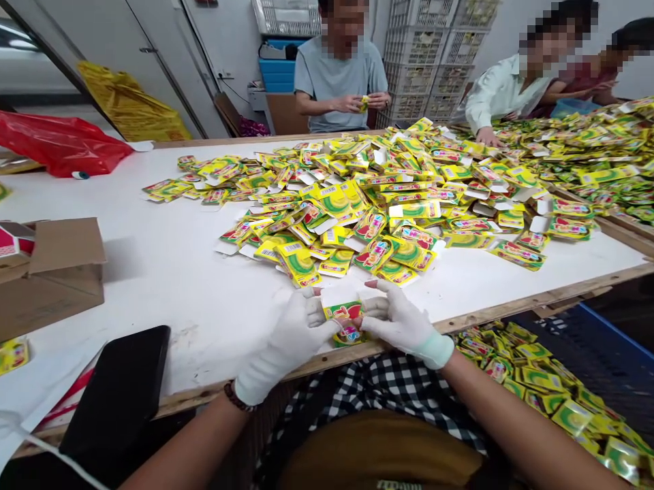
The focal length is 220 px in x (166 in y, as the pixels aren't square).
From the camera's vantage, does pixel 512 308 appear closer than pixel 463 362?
No

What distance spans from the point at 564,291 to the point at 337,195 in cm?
49.9

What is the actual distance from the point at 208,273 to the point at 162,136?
2.335 metres

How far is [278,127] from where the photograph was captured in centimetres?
227.9

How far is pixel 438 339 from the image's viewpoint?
0.855 ft

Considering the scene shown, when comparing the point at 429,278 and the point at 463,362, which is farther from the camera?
the point at 429,278

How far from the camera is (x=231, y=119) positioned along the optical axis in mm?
2128

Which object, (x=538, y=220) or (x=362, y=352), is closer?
(x=362, y=352)

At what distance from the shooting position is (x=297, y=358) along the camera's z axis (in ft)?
0.855

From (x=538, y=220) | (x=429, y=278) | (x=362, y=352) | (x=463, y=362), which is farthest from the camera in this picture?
(x=538, y=220)

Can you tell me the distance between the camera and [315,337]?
27.6 centimetres

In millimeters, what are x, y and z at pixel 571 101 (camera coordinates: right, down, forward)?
(1452, -1129, 1107)

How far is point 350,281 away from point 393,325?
166 mm

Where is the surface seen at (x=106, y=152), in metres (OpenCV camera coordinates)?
(-0.764, -0.432, 0.848)

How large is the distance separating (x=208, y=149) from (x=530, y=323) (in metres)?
1.691

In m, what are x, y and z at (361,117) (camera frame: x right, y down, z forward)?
(0.214, -1.022, 1.280)

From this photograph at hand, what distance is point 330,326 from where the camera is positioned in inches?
11.51

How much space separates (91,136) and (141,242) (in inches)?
25.41

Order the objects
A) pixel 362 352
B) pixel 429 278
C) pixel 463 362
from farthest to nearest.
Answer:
pixel 429 278 > pixel 362 352 > pixel 463 362

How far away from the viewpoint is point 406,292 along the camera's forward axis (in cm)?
39.0

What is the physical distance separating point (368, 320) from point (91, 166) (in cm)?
110.7

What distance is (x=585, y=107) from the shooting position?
117.7cm

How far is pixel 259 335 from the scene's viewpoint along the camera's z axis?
370mm
